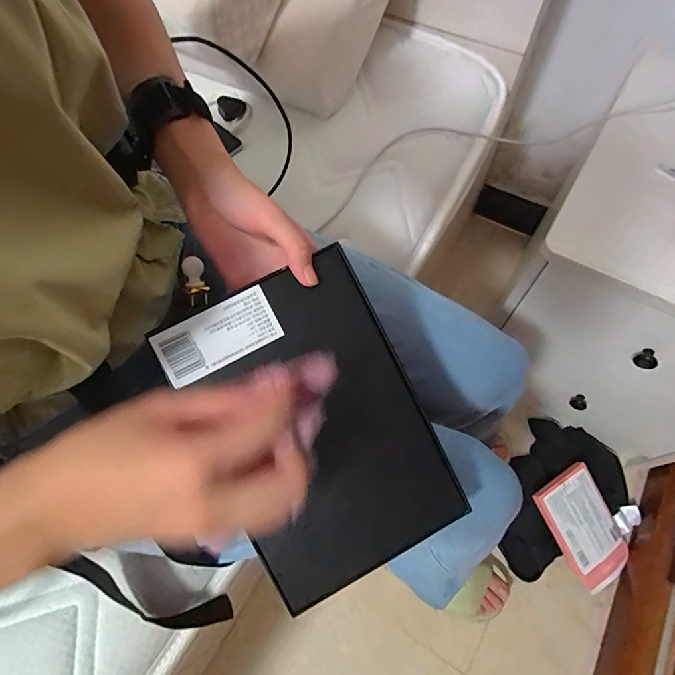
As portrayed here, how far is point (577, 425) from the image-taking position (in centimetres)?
87.4

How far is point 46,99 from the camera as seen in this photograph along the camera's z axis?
200 mm

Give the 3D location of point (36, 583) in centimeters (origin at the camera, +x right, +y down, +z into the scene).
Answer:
(-28.0, 22.9, 39.3)

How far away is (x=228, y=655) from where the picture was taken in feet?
2.452

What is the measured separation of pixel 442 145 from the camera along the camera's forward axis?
60.4 centimetres

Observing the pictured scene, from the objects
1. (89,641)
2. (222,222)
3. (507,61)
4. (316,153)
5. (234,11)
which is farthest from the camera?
(507,61)

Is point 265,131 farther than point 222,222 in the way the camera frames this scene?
Yes

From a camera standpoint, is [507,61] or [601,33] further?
[601,33]

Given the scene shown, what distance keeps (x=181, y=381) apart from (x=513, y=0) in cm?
73.2

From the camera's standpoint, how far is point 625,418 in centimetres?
73.4

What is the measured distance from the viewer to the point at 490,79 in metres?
0.670

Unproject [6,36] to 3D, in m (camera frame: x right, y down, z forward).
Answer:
(-0.139, -0.127, 0.177)

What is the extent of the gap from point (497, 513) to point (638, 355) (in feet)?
1.200

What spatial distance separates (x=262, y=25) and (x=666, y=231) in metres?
0.617

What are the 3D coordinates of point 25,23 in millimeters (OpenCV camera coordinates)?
(-136, -137, 184)

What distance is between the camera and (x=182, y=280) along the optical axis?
0.369 meters

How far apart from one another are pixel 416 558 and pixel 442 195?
17.54 inches

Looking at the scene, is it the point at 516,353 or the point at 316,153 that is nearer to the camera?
the point at 516,353

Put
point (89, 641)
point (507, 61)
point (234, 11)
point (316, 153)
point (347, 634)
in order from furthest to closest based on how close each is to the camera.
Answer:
point (347, 634) → point (507, 61) → point (316, 153) → point (234, 11) → point (89, 641)

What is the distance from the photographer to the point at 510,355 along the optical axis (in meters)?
0.426

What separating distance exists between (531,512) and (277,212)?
0.751 m

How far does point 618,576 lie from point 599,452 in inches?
8.63

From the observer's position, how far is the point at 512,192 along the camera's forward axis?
1039mm
